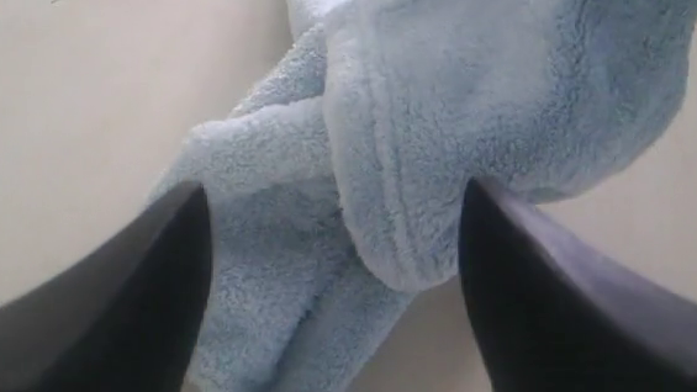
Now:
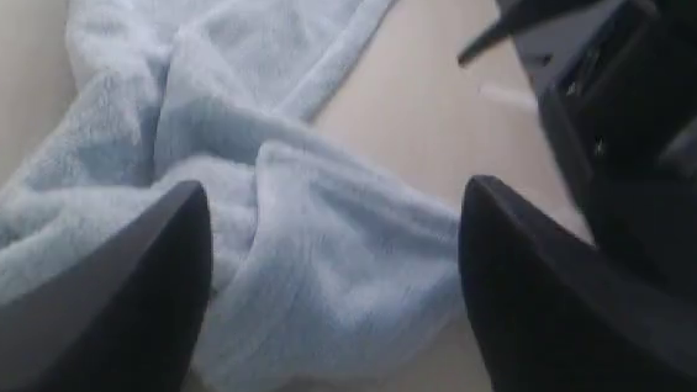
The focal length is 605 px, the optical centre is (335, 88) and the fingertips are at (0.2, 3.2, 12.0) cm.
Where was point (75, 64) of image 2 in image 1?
[293, 12]
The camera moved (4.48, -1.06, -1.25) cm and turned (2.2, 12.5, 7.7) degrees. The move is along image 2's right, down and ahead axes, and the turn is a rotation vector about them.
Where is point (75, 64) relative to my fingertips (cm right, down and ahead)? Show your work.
Same point in image 1: (293, 12)
Lens distortion: small
With the camera's turn undone = (293, 12) rotated by (-2.2, -12.5, -7.7) degrees = (148, 48)
Parallax in x = 148 - 75 = 73 px
Pixels from centre = 148 - 335 = -187 px
Depth = (focal length · move right - pixels from centre · move ahead) / parallax = (605 · 4.48 - (-187) · (-1.25)) / 73 = (2710.4 - 233.75) / 73 = 2476.65 / 73 = 33.9 cm
Right of the camera ≈ -14.4 cm
Down from the camera ≈ -1.3 cm
From the fingertips = (right, down, depth) - fingertips = (-14.4, -1.3, 33.9) - (0.2, 3.2, 12.0) = (-14.6, -4.5, 21.9) cm
Would the fingertips close on that exact spot? no
